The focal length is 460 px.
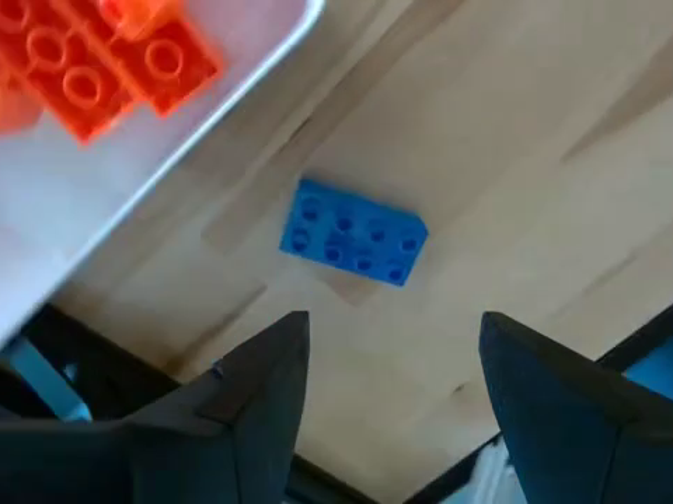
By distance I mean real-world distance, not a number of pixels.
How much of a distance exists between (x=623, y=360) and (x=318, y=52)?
252mm

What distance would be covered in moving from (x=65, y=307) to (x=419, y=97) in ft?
0.683

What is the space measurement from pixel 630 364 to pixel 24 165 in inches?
13.64

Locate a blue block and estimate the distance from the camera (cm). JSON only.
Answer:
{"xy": [354, 233], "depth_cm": 20.9}

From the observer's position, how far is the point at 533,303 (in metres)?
0.252

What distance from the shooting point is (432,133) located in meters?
0.210

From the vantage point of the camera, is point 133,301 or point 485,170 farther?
point 133,301

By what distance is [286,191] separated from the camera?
22.0 centimetres

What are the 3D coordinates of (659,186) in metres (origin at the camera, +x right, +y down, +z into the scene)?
(0.168, -0.034, 0.225)

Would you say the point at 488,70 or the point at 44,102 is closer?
the point at 44,102

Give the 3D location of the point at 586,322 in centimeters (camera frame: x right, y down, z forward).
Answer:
(14.8, 4.2, 25.9)

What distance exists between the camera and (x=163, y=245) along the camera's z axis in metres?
0.230

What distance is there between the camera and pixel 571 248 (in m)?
0.239

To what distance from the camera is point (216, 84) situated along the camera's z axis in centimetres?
19.5

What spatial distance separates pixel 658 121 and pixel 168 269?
253 mm

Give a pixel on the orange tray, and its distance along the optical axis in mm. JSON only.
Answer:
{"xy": [119, 168], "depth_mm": 209}

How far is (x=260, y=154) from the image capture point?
0.212 meters

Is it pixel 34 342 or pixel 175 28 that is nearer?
pixel 175 28

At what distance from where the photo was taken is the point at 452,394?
0.279 m
